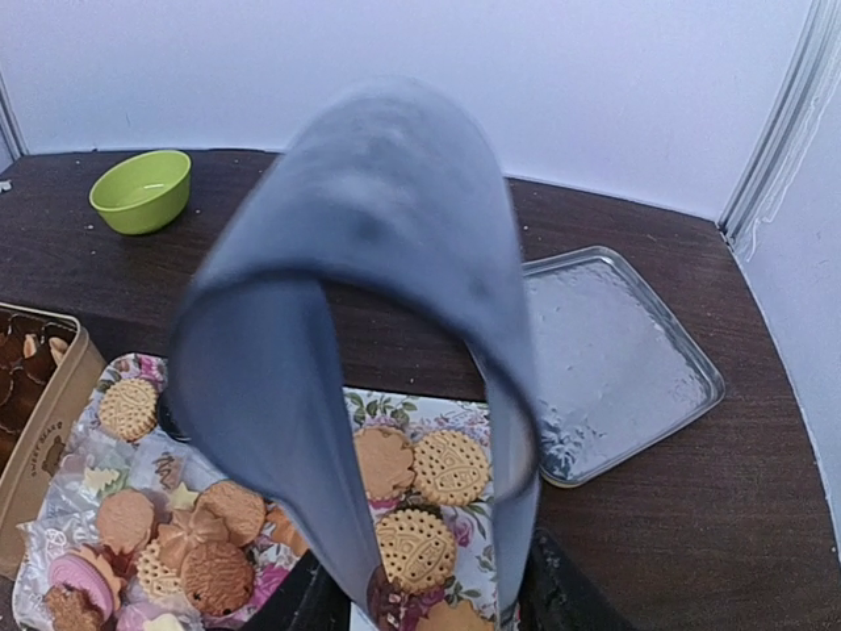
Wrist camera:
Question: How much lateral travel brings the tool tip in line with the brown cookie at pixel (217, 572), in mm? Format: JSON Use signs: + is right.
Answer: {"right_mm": -108}

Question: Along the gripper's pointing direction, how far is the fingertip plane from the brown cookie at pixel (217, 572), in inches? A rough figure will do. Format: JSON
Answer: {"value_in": 2}

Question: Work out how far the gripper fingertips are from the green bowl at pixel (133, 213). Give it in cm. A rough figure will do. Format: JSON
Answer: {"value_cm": 40}

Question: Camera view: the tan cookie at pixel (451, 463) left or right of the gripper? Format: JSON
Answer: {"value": "right"}

